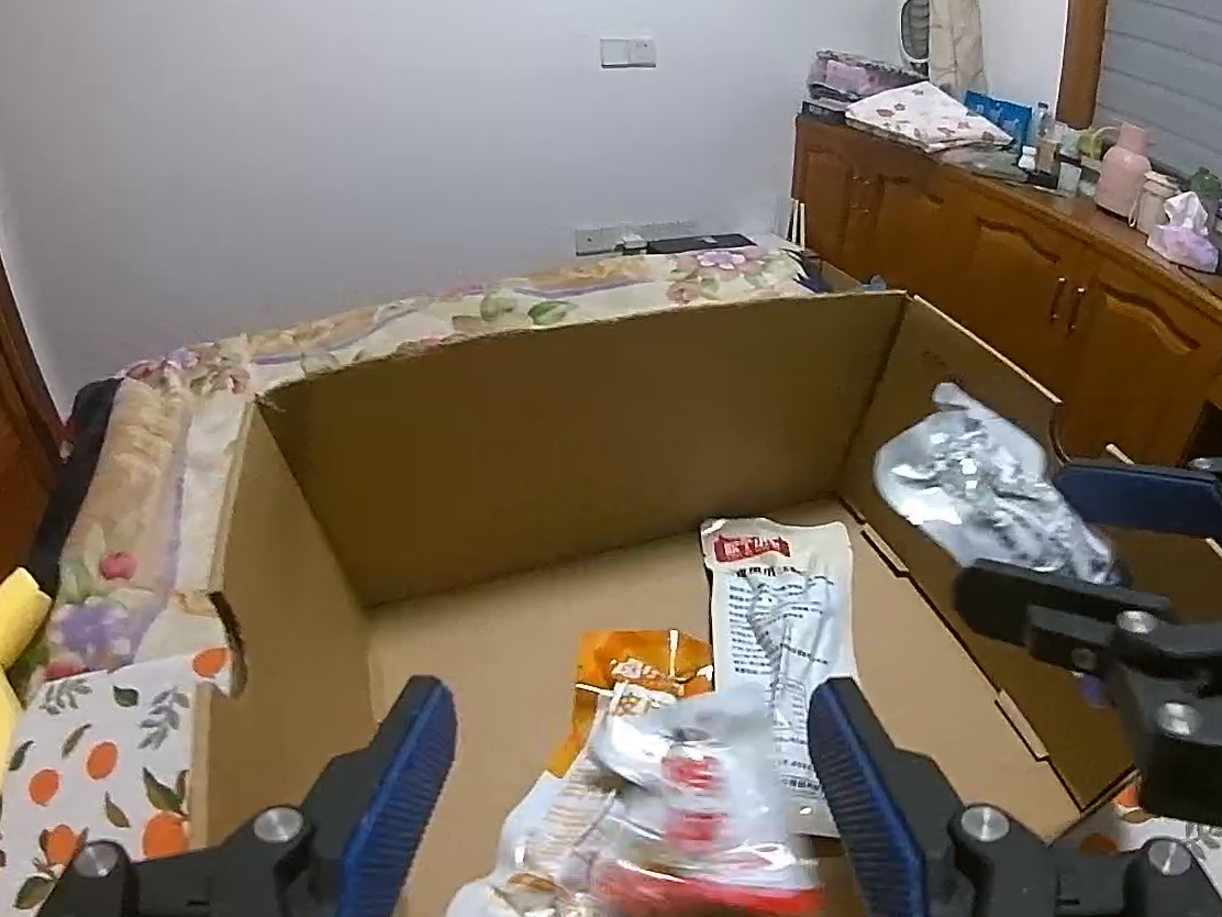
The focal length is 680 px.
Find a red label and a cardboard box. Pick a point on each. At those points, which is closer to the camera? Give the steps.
Red label: at (730, 551), depth ≈ 33.5 cm
Cardboard box: at (467, 506), depth ≈ 29.6 cm
Comparison: 29.6 < 33.5
Answer: cardboard box
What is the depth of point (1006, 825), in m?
0.07
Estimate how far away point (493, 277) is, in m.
1.97
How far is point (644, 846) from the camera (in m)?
0.19
